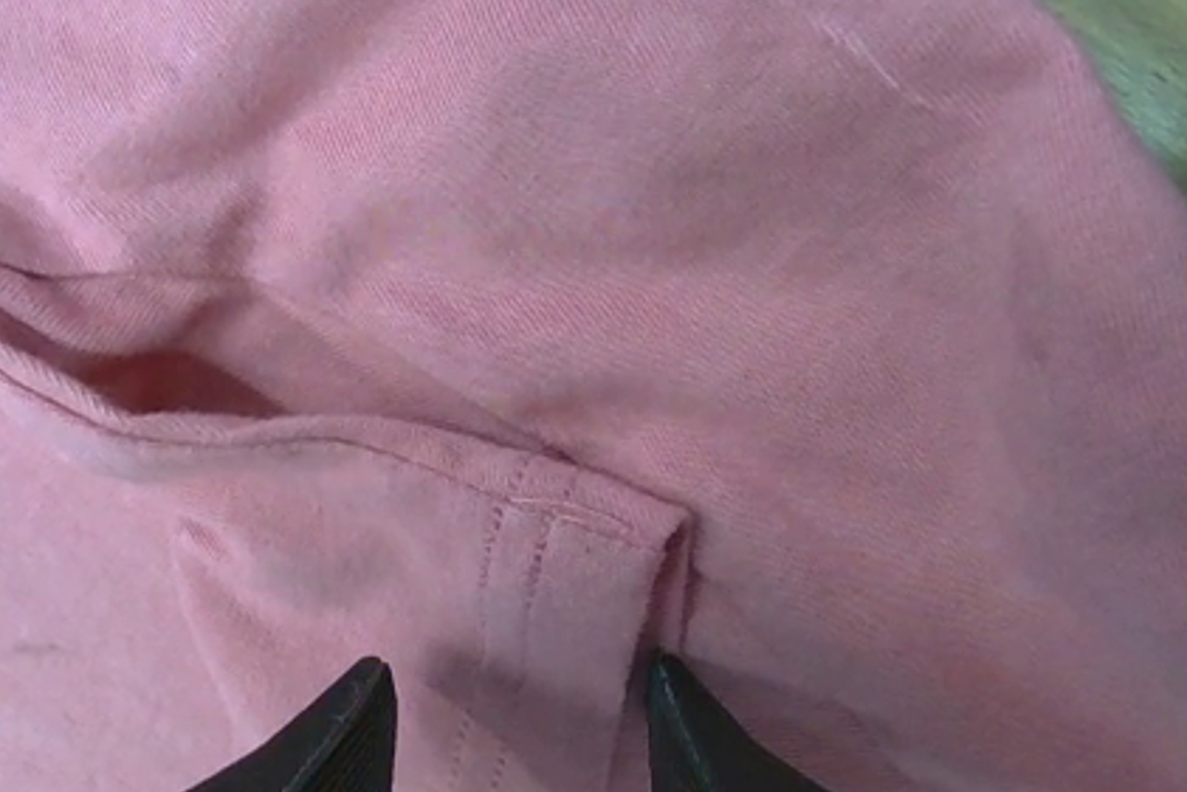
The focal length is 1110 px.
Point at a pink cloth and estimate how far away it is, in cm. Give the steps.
Location: (582, 260)
Opposite edges: (175, 564), (1080, 63)
Size in the image = sqrt((1080 - 175)^2 + (564 - 63)^2) = 1034 px
Real size ≈ 13.0 cm
Depth = focal length * real size / size in the image = 1110 * 13.0 / 1034 = 14.0 cm
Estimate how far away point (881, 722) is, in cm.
14.2
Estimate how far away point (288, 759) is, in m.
0.11
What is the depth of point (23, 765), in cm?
19.5
